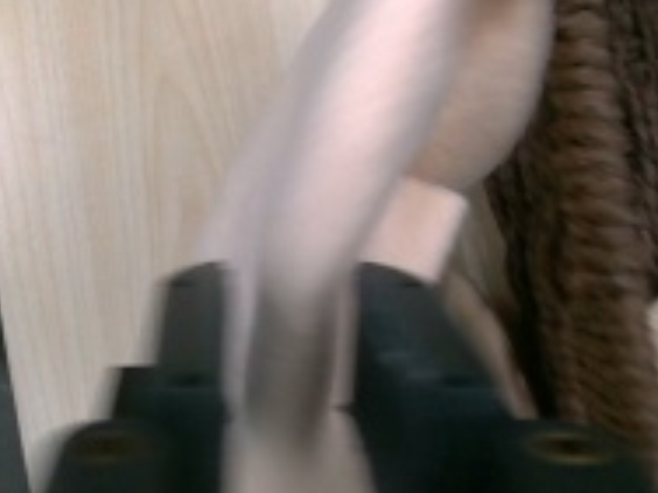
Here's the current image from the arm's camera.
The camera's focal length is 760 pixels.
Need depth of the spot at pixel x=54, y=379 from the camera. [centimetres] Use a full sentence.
The z-distance from the camera to the spot at pixel x=54, y=379 is 24.2 centimetres.
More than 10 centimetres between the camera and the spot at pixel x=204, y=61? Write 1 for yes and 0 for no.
1
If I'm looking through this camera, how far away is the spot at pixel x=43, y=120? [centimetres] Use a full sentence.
Seen from the camera, the spot at pixel x=43, y=120 lies at a depth of 24.8 centimetres.
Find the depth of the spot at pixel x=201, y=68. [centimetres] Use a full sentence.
From the lens, the spot at pixel x=201, y=68 is about 24.7 centimetres away.
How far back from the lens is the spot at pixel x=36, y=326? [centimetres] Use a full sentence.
The spot at pixel x=36, y=326 appears at a camera distance of 24.3 centimetres.
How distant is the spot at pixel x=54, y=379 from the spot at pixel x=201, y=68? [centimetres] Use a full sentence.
Measured in 3D, the distance from the spot at pixel x=201, y=68 to the spot at pixel x=54, y=379 is 11.4 centimetres.
